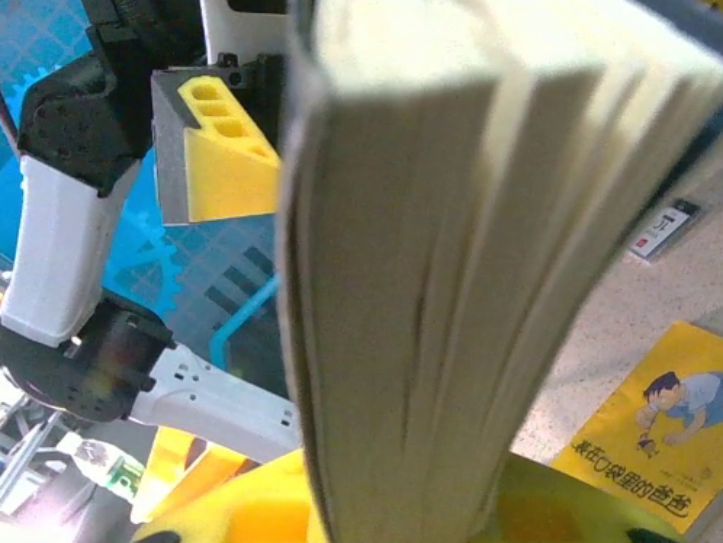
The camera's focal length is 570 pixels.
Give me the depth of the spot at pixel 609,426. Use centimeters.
Roughly 51.1 cm from the viewpoint.
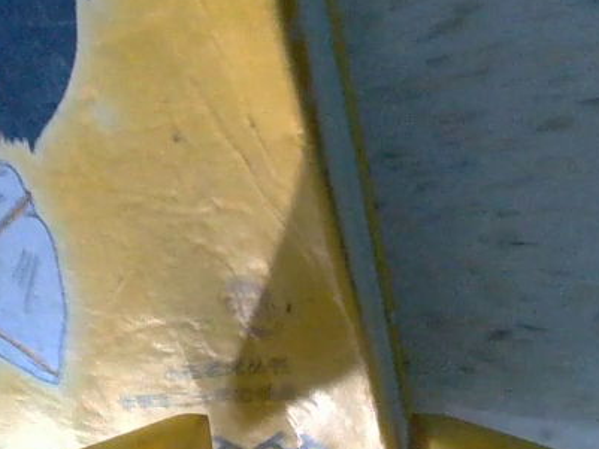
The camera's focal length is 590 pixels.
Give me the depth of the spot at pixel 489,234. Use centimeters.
Roughly 8.6 cm from the viewpoint.
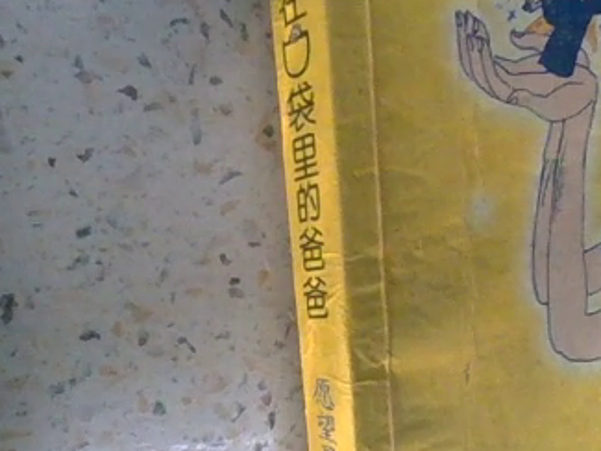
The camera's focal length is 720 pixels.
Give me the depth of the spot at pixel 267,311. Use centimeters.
Roughly 12.0 cm from the viewpoint.
